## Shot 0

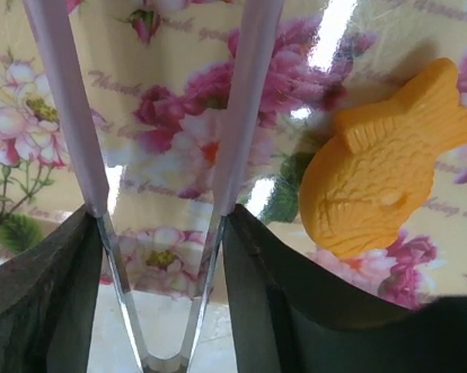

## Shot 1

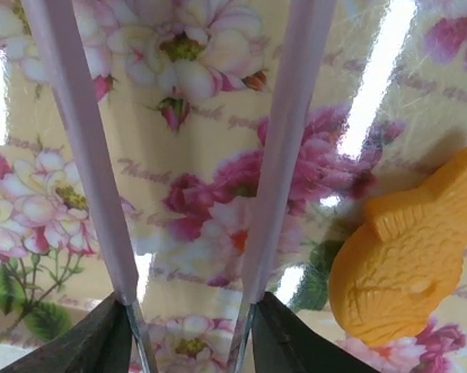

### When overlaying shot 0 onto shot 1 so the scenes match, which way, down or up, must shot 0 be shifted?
Down.

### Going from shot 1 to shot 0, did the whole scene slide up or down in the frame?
Up.

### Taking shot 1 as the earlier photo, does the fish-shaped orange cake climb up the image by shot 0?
Yes.

